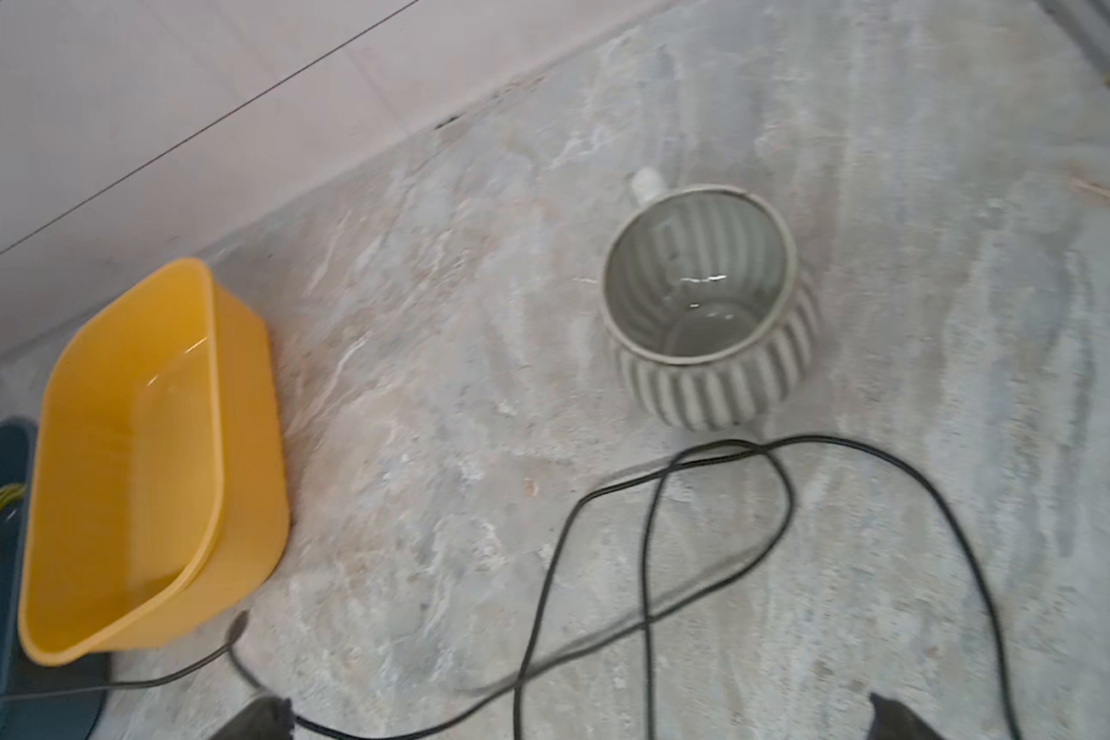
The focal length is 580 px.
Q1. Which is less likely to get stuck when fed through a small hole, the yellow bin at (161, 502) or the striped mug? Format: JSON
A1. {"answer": "the striped mug"}

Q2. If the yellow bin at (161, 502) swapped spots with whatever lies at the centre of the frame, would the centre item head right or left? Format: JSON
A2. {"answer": "left"}

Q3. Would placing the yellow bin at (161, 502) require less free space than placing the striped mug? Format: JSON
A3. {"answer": "no"}

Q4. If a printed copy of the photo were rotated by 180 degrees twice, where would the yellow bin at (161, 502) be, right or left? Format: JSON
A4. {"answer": "left"}

